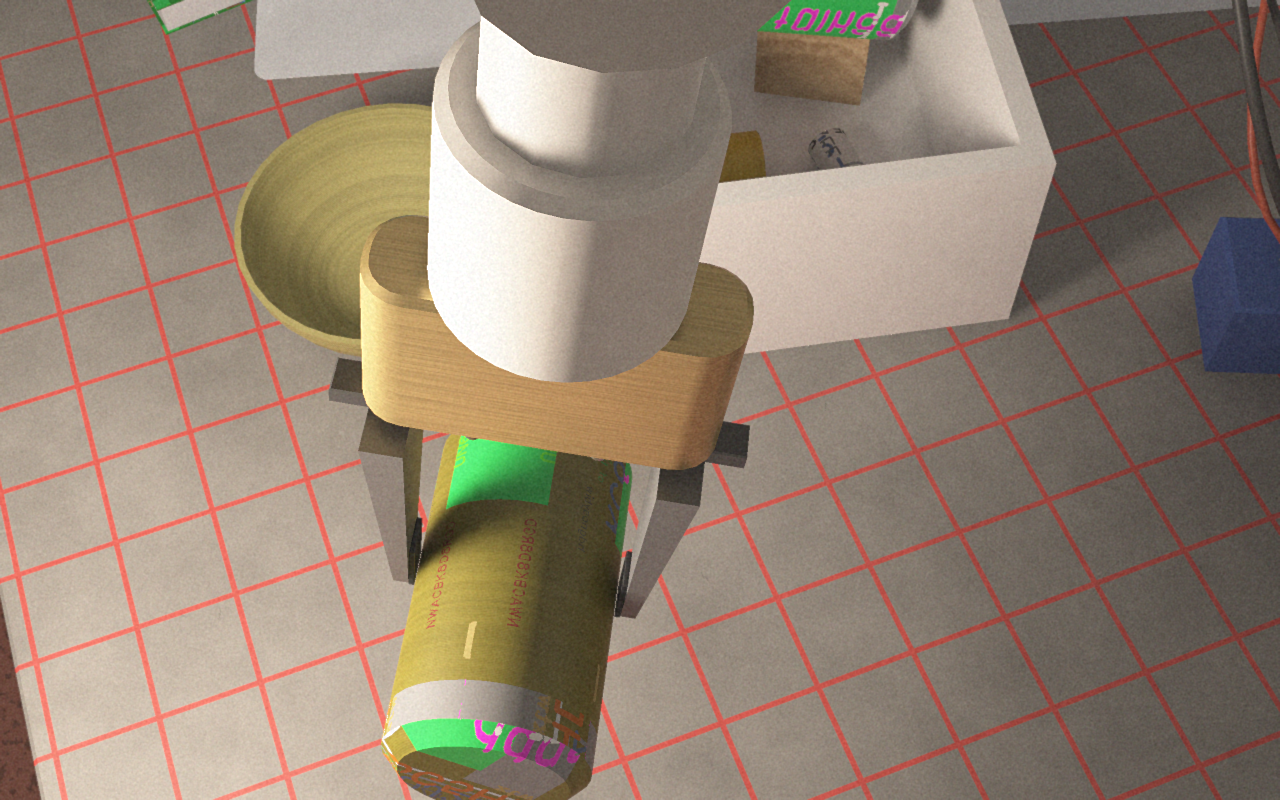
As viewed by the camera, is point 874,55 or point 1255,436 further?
point 874,55

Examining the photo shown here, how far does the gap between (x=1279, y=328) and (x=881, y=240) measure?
0.623 ft

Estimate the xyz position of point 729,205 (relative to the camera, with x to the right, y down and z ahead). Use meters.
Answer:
(0.038, -0.083, 0.715)

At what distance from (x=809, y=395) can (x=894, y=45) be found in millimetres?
227

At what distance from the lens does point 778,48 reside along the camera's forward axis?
2.845 ft

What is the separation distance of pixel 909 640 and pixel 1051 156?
219 mm

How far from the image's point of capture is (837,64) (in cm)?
86.9

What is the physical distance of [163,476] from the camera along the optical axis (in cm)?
78.8

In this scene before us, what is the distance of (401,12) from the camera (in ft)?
3.07

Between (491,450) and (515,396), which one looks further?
(491,450)

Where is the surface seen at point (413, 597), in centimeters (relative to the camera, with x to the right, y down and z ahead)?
(-7.1, 6.2, 52.9)

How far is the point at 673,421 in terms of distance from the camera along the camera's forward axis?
1.401 ft

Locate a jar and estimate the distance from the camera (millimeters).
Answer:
[509,624], 502 millimeters

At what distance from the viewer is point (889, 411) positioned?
31.51 inches

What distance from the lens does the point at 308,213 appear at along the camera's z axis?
844 mm

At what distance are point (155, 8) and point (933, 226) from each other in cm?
46.6

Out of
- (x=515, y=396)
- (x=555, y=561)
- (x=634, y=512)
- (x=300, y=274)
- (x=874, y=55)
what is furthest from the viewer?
(x=874, y=55)

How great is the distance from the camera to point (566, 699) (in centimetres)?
49.9
